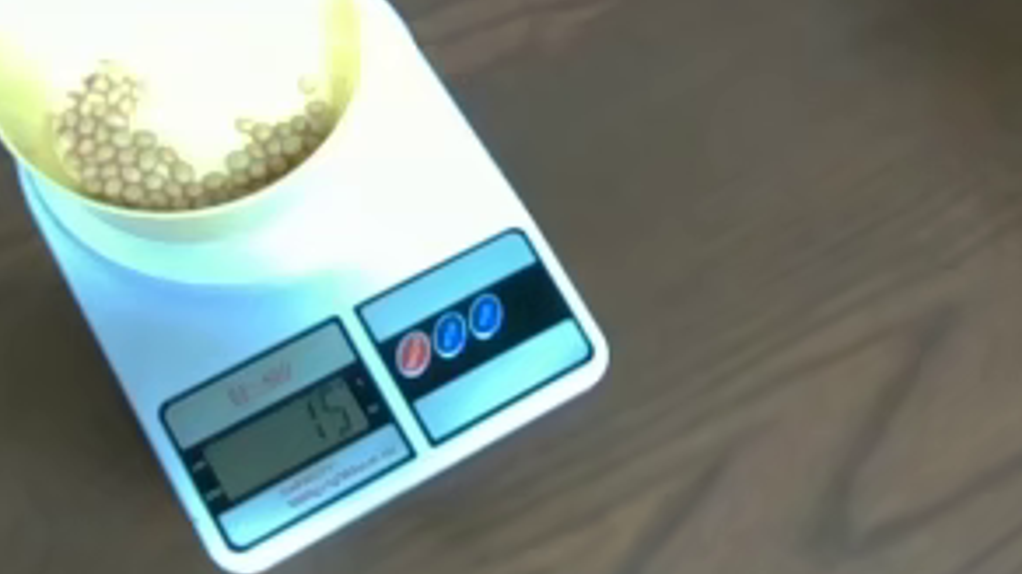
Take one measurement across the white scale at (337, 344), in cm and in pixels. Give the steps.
True size ≈ 15.0 cm
Edges: (119, 383), (500, 174)
Size in pixels = √((500 − 119)² + (383 − 174)²) = 435 px
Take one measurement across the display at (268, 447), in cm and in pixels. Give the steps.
True size ≈ 5.2 cm
Edges: (214, 476), (356, 401)
Size in pixels = √((356 − 214)² + (476 − 401)²) = 161 px
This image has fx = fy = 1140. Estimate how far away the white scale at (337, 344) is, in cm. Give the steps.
Distance from the camera = focal length × true size ÷ size in pixels = 1140 × 15.0 ÷ 435 = 39.3 cm
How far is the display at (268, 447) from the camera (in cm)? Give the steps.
Distance from the camera = focal length × true size ÷ size in pixels = 1140 × 5.2 ÷ 161 = 36.8 cm
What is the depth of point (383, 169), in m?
0.41
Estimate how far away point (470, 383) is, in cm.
38.7
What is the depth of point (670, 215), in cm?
43.9
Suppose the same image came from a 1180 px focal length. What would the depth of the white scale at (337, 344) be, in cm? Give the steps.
Distance from the camera = focal length × true size ÷ size in pixels = 1180 × 15.0 ÷ 435 = 40.7 cm
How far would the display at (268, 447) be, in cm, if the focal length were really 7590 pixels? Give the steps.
Distance from the camera = focal length × true size ÷ size in pixels = 7590 × 5.2 ÷ 161 = 245.1 cm
